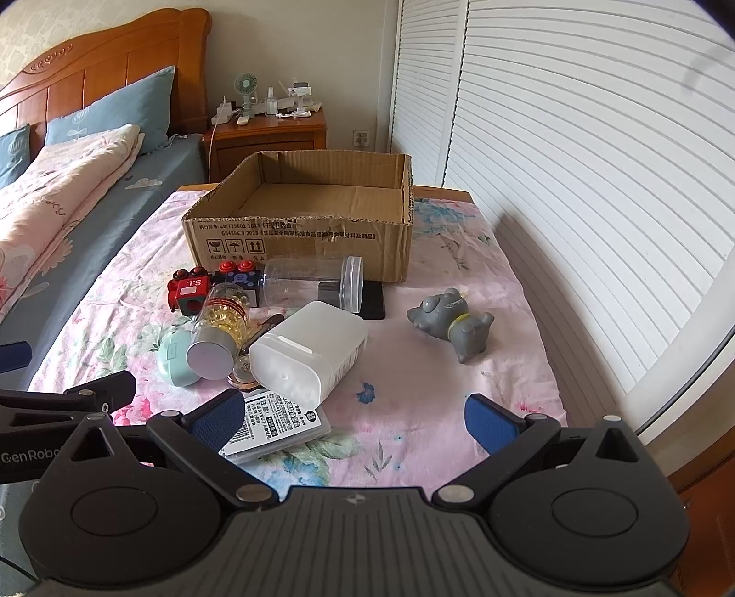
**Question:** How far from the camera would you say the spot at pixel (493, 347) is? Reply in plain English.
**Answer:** 12.2 in, roughly.

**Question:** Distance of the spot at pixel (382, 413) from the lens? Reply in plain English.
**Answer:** 10.5 in, roughly.

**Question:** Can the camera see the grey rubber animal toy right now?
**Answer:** yes

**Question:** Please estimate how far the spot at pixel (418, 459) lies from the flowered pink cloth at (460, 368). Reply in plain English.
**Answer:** Best guess: 3.9 in.

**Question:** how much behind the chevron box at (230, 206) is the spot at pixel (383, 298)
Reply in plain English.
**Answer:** I can't see the chevron box here.

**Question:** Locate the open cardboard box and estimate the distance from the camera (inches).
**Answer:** (299, 239), 13.5 in

